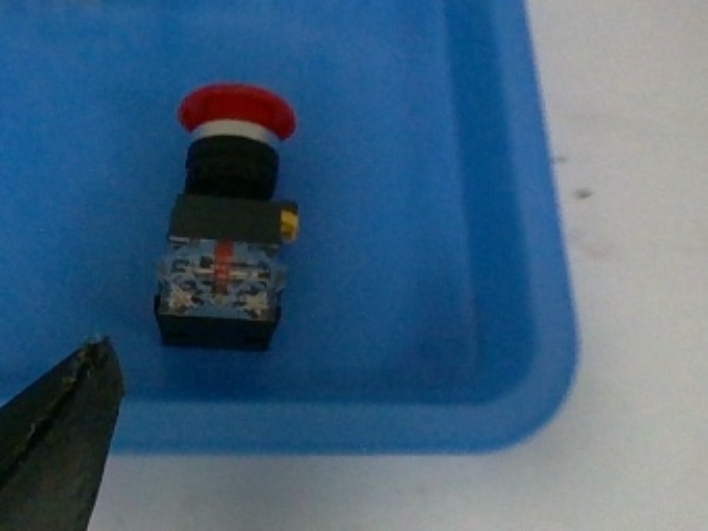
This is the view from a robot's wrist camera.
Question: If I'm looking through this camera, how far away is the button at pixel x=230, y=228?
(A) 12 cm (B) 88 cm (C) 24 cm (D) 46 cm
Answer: C

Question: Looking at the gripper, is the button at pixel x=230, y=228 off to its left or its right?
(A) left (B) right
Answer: A

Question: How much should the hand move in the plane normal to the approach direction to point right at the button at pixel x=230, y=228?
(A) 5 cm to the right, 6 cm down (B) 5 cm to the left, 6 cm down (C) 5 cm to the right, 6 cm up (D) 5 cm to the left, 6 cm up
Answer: B

